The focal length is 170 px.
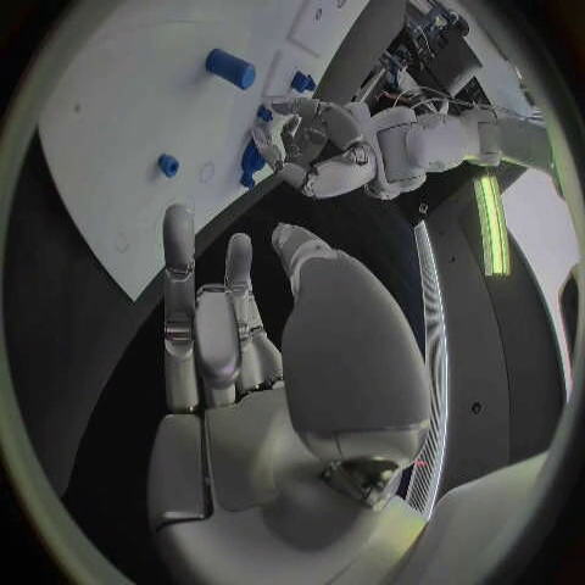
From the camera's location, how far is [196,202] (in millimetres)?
187

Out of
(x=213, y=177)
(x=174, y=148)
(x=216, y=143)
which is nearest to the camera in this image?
(x=174, y=148)

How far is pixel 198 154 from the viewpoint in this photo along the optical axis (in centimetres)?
13.1

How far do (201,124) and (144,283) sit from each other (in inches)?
6.74

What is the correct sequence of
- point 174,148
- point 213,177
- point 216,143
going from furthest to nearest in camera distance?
point 213,177 > point 216,143 > point 174,148

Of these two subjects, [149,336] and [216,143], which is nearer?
[216,143]

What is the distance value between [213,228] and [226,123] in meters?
0.212

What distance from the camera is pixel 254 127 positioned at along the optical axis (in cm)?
18.1

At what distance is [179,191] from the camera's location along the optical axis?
14.3cm

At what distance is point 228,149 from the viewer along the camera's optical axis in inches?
6.73

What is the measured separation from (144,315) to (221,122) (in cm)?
26.4

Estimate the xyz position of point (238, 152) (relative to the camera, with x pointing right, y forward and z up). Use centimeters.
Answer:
(-7.1, 19.5, 15.7)

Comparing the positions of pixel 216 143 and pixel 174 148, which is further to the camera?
pixel 216 143

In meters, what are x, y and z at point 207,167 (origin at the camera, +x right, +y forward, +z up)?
(-0.096, 0.161, 0.118)

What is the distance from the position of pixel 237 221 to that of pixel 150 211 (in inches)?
11.26

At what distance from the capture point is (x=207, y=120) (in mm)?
110

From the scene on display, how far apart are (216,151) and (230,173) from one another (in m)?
0.063

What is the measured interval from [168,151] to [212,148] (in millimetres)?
62

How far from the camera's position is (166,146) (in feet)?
0.294

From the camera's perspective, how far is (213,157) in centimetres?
15.9

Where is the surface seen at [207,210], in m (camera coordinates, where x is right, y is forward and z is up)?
(-0.125, 0.225, 0.101)

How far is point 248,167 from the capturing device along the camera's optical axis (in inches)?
9.05
